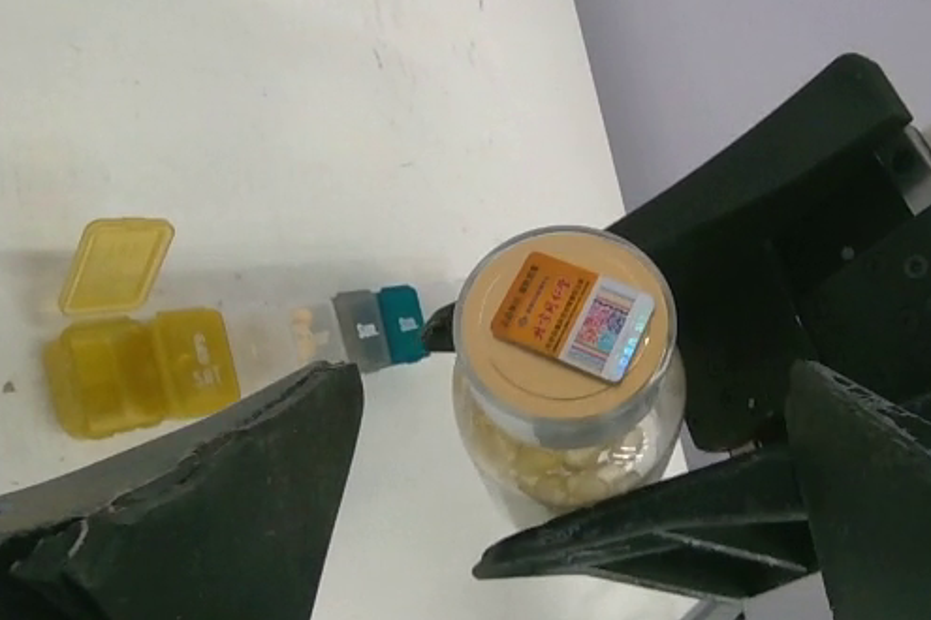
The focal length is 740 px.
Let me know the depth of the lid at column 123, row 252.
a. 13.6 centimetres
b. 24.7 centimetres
b.
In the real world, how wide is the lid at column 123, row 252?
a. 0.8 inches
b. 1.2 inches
b.
